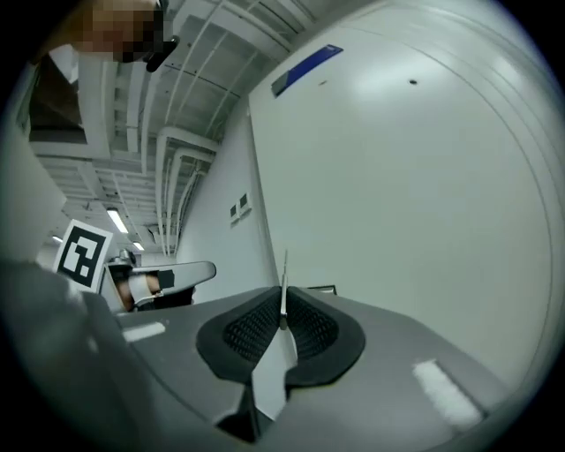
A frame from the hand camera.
* **camera distance the point at (341, 181) minus the point at (392, 293) (m):** 0.067
* **farther object (the point at (168, 186) | the point at (241, 180)):** point at (168, 186)
* **direct distance the point at (299, 158)–the point at (392, 293) (m):** 0.296
* **the point at (241, 180) to the point at (238, 228) dist (m):** 0.230
* **nearer to lens (the point at (378, 174) / the point at (238, 228)):** point at (378, 174)
* **the point at (299, 158) range from camera (m):** 0.271
* **measured distance the point at (341, 181) to the point at (168, 186) (m):** 1.775
